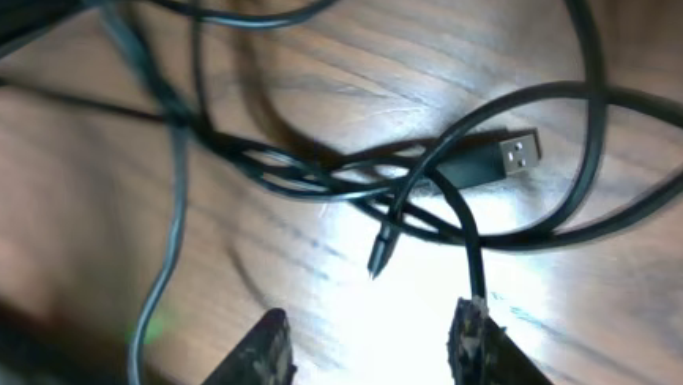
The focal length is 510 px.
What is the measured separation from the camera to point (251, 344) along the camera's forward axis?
0.09m

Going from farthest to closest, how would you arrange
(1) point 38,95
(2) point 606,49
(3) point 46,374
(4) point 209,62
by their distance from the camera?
(3) point 46,374 → (1) point 38,95 → (4) point 209,62 → (2) point 606,49

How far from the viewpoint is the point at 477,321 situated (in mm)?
84

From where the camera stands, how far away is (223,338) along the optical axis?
0.27 metres

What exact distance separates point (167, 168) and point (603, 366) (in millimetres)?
206

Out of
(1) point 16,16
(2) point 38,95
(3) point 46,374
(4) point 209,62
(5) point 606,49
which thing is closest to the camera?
(1) point 16,16

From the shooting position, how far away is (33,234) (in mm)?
294

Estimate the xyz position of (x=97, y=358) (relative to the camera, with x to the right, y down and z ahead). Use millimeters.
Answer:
(-143, 97, 308)

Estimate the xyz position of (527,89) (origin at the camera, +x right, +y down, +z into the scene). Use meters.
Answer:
(0.065, -0.036, 0.175)

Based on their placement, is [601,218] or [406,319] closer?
[601,218]

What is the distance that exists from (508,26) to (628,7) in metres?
0.04

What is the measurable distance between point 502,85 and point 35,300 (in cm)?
29.2

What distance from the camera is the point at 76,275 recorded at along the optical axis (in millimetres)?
291

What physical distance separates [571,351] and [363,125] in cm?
12.1

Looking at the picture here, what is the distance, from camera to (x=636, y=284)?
0.18 m

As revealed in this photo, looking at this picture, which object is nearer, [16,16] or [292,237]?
[16,16]

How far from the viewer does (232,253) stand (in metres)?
0.25

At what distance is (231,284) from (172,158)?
67 mm

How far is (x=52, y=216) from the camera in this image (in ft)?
0.93

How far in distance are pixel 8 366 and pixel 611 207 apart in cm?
32.2

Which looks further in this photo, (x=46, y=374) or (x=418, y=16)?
(x=46, y=374)

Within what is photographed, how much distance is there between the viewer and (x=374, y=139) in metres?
0.20

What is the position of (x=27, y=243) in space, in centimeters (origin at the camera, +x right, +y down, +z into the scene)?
(-17.9, 2.9, 29.8)
